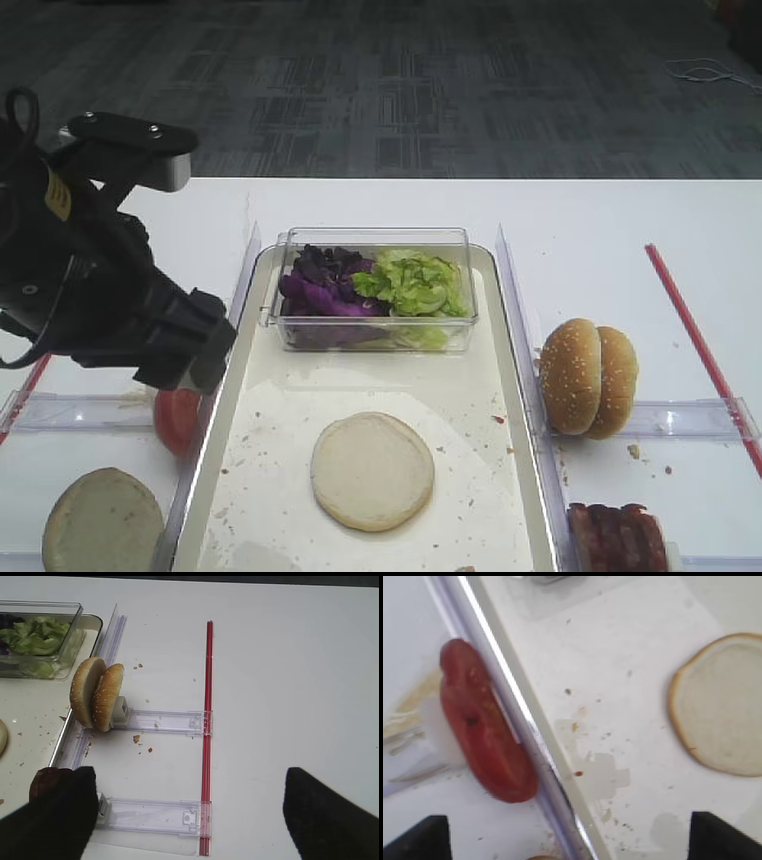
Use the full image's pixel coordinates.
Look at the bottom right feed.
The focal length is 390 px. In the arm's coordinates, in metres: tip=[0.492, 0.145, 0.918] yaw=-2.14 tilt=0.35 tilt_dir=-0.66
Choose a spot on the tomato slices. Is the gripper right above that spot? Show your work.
Tomato slices: pixel (484, 733)
Going straight down, the gripper lands at: (560, 789)
Error right in the image ≈ -0.038 m
Error up in the image ≈ 0.035 m
Image right, in the arm's axes = (cos(yaw), sin(yaw)) = (cos(-2.14), sin(-2.14)) = (-0.539, -0.842)
Image up, in the arm's axes = (-sin(yaw), cos(yaw)) = (0.842, -0.539)
Move = error right * image right + error up * image up = -0.038 * (-0.539, -0.842) + 0.035 * (0.842, -0.539) = (0.050, 0.013) m
Target = tip + move = (0.492, 0.145) + (0.050, 0.013) = (0.542, 0.158) m
Distance to move = sqrt(0.050^2 + 0.013^2) = 0.052 m
Lined up (within 0.02 m)? 0.052 >= 0.02, so no
